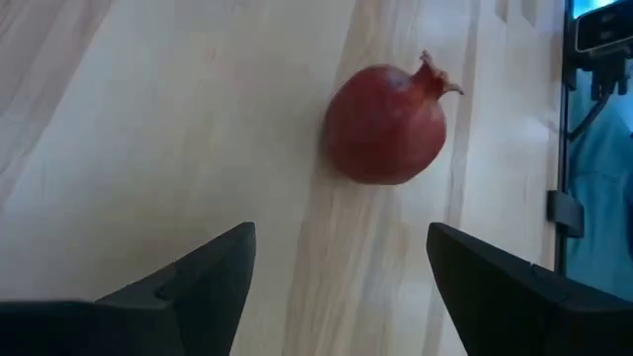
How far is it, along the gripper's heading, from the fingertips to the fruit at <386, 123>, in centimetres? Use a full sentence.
Along where the gripper points, the separation between its tips and the fruit at <386, 123> is 1.6 cm.
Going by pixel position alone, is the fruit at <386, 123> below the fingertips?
No.
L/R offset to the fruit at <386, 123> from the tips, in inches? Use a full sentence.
The lateral shift required before the jaws line up with the fruit at <386, 123> is 0.5 in right.
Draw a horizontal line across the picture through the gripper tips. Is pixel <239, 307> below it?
Yes.
